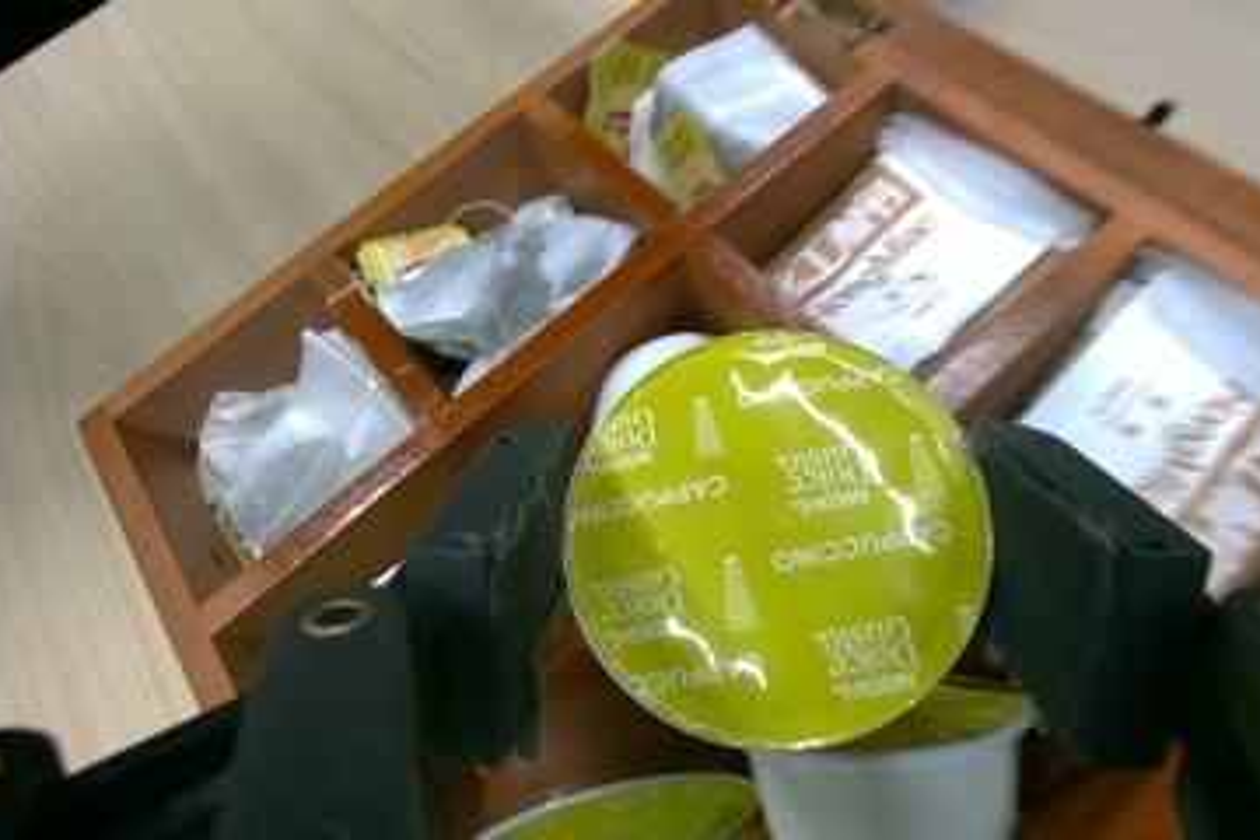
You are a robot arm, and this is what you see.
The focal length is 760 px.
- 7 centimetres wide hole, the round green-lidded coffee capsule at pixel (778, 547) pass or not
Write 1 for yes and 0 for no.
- 1
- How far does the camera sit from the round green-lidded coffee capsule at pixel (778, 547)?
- 8.6 centimetres or so.
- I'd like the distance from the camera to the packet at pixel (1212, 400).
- The packet at pixel (1212, 400) sits about 13.7 centimetres away.
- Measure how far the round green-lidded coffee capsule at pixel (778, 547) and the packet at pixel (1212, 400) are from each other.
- That's roughly 10.0 centimetres.
